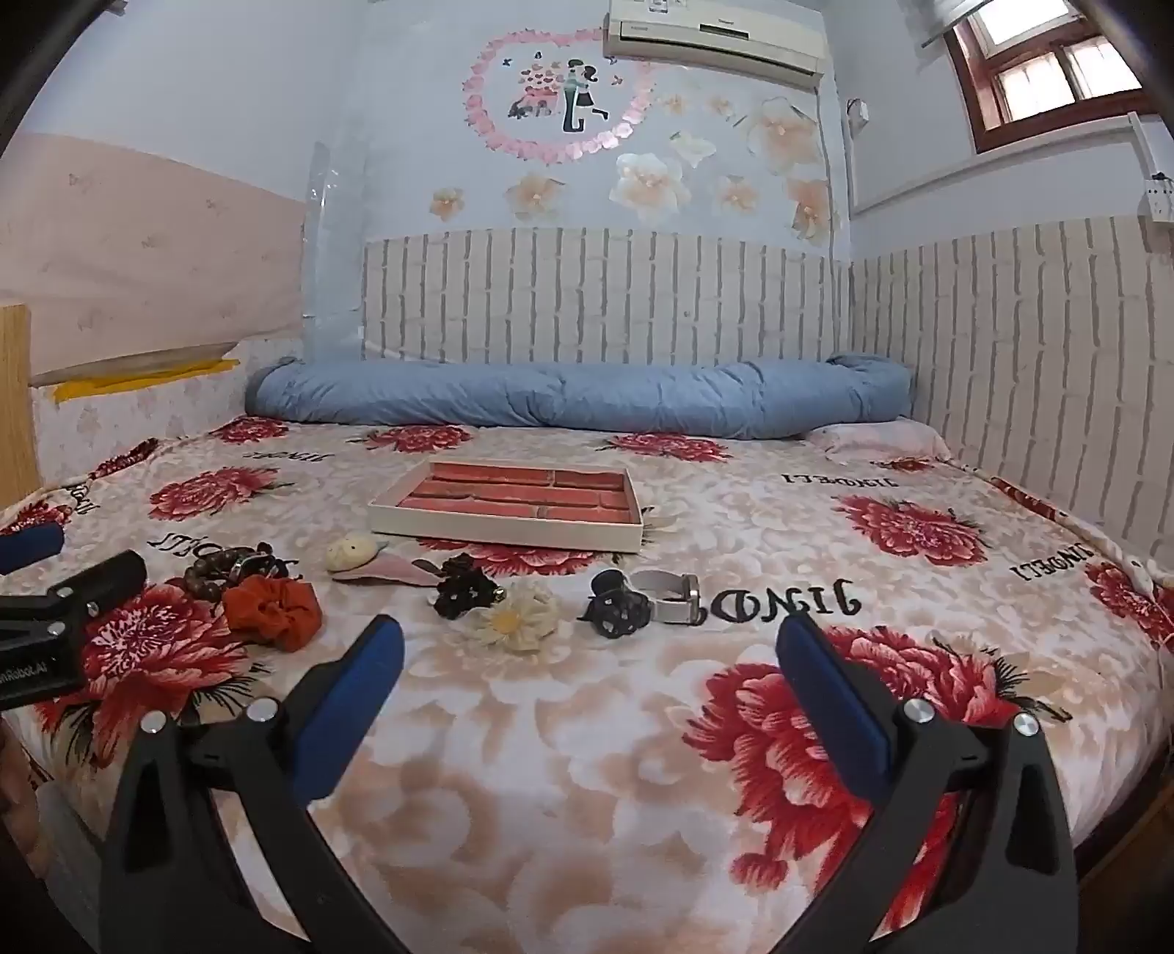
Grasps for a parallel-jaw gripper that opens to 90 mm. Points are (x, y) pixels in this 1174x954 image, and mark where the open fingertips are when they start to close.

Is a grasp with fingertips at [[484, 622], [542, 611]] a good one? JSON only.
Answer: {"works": false, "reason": "too_narrow"}

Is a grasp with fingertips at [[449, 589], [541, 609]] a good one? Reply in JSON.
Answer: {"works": false, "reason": "finger_hits_object"}

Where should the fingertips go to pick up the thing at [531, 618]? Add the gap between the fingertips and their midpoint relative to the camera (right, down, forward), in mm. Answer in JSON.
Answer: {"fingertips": [[463, 613], [566, 627]], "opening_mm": 85, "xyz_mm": [-60, 111, 345]}

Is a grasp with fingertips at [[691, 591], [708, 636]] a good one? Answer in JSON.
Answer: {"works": false, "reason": "off_balance"}

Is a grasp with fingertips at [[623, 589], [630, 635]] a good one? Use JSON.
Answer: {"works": true}

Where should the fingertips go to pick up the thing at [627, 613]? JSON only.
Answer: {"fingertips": [[577, 607], [663, 619]]}

